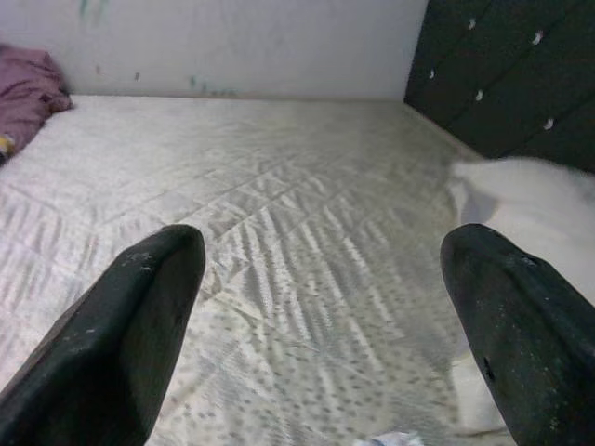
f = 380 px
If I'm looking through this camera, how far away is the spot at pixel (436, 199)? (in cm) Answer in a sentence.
It's 89.2 cm away.
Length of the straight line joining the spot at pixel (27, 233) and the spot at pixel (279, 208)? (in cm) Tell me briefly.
Close to 45.0 cm.
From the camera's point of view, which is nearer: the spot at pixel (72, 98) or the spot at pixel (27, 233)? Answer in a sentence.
The spot at pixel (27, 233) is closer to the camera.
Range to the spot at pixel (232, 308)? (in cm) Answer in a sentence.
Its depth is about 56.0 cm.
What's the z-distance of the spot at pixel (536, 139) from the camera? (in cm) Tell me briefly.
Close to 94.6 cm.
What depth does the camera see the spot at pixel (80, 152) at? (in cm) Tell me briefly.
About 89.2 cm from the camera.
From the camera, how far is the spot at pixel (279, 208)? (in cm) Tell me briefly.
Somewhere near 78.7 cm.
